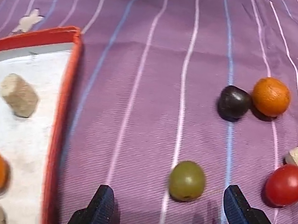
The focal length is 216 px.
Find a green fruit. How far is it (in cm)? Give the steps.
Position in the image: (186, 180)
Edges: (186, 160), (186, 201)
Apparent span = 201 − 160 = 41 px
Physical span ≈ 2.8 cm
Depth = focal length × physical span / apparent span = 216 × 2.8 / 41 = 14.8 cm
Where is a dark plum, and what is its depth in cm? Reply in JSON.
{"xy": [233, 103], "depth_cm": 17.1}
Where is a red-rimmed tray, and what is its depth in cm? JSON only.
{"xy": [64, 106], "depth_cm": 15.2}
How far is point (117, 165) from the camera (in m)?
0.158
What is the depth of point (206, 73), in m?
0.203
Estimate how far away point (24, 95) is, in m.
0.154
